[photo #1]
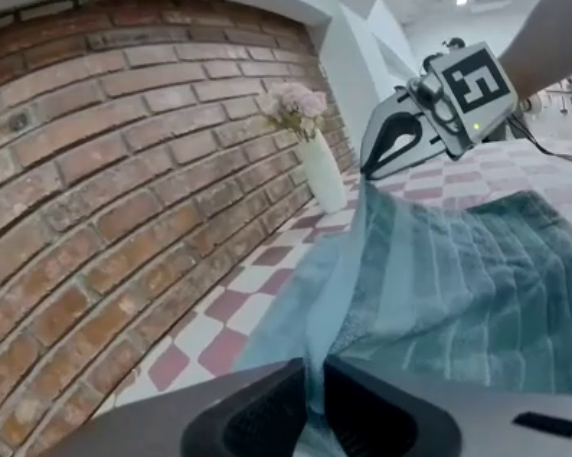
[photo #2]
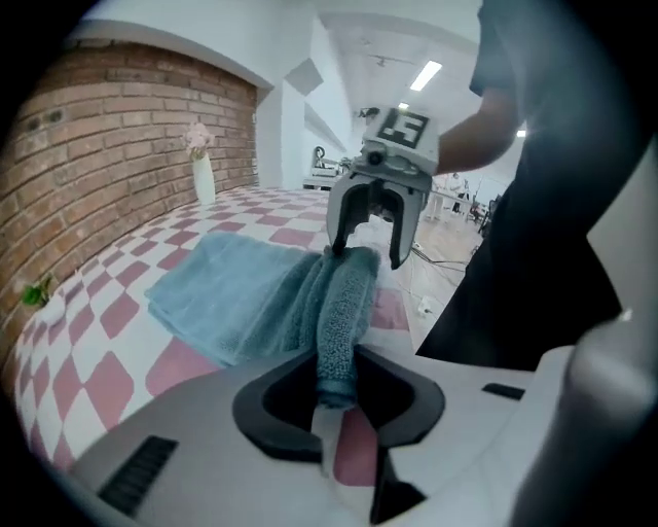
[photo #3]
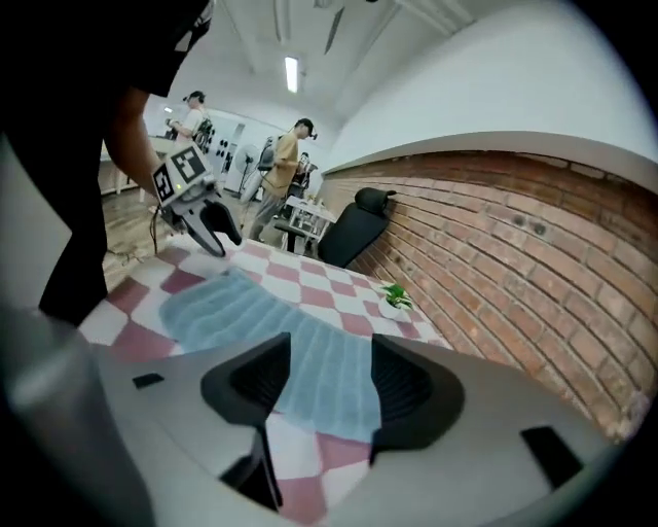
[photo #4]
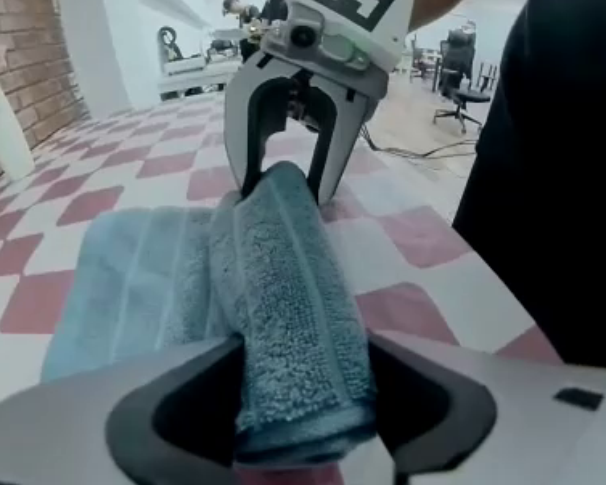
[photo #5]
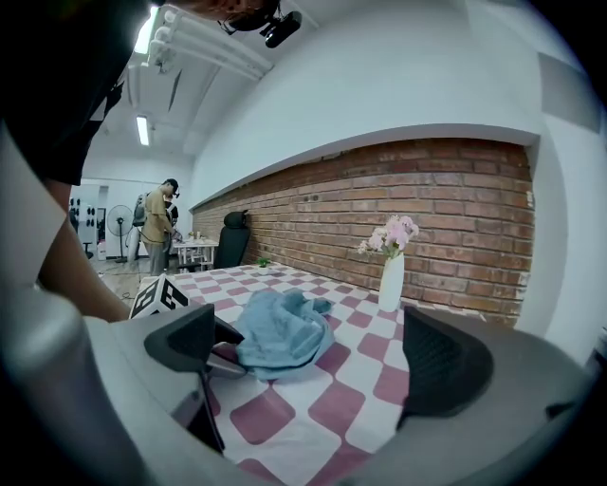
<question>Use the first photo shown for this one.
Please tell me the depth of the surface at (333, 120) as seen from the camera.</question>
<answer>Roughly 89.9 cm</answer>
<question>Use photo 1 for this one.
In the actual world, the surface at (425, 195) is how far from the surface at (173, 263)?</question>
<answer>Roughly 51.1 cm</answer>
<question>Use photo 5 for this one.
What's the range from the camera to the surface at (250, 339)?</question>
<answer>Roughly 26.2 cm</answer>
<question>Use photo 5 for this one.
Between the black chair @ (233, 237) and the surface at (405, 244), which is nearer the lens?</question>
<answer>The surface at (405, 244)</answer>
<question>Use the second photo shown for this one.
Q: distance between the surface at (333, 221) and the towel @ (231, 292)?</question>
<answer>Roughly 14.3 cm</answer>
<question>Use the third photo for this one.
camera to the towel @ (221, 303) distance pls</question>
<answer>Roughly 23.0 cm</answer>
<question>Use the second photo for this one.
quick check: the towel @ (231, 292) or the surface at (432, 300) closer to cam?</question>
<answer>The towel @ (231, 292)</answer>
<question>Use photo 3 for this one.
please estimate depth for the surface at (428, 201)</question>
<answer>Roughly 64.7 cm</answer>
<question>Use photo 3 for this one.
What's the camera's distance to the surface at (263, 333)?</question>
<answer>Roughly 22.3 cm</answer>
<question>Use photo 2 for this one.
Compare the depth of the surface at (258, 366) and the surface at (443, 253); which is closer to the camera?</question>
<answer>The surface at (258, 366)</answer>
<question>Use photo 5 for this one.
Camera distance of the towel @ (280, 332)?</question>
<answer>Roughly 29.2 cm</answer>
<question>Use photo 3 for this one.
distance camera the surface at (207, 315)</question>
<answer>Roughly 19.6 cm</answer>
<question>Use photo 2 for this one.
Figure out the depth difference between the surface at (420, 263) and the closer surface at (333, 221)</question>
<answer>Roughly 158.6 cm</answer>
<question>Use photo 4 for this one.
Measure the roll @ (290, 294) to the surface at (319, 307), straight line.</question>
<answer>Roughly 1.4 cm</answer>
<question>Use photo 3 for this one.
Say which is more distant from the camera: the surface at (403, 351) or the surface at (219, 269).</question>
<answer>The surface at (219, 269)</answer>
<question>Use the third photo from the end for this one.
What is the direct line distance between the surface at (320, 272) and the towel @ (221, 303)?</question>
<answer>Roughly 30.0 cm</answer>
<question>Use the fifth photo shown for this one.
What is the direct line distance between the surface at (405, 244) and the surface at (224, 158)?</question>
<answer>Roughly 200.5 cm</answer>
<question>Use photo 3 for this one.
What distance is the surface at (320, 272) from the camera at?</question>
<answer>Roughly 48.4 cm</answer>
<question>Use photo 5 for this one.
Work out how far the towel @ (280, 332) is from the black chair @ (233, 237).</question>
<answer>Roughly 111.4 cm</answer>
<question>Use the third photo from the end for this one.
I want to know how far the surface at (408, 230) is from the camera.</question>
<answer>Roughly 72.4 cm</answer>
